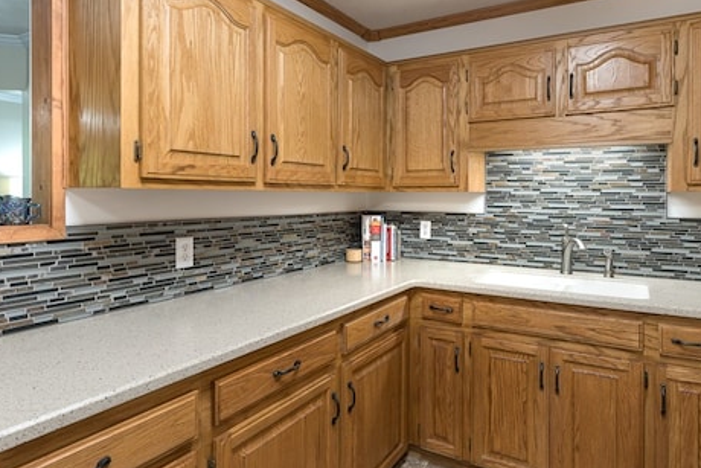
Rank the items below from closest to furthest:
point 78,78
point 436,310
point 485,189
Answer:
point 78,78 < point 436,310 < point 485,189

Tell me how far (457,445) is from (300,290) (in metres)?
1.05

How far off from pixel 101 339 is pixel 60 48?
0.91 m

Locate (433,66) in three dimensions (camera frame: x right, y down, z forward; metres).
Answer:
(0.46, -0.92, 2.48)

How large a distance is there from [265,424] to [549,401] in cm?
122

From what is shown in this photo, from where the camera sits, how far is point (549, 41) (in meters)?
2.12

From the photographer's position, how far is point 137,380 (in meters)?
1.07

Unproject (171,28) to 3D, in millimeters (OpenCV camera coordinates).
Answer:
(-558, -648, 1470)

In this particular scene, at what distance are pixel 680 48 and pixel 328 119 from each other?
1551mm

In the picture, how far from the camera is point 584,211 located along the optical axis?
92.1 inches

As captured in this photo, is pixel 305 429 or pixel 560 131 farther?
pixel 560 131

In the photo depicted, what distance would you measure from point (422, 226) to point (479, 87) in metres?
0.90

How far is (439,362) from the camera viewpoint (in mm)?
2207

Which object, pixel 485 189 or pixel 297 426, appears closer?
pixel 297 426

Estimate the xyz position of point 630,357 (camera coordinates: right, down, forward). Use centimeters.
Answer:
(109, 48, 177)

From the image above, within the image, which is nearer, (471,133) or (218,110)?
(218,110)

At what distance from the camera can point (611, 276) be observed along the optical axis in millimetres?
2209

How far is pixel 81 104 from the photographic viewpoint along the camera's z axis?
149cm

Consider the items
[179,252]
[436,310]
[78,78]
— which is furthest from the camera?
[436,310]

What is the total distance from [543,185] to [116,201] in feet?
6.63

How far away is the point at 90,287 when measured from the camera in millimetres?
1607

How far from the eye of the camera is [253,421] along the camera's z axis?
4.52 ft

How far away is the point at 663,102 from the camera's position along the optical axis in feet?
6.24
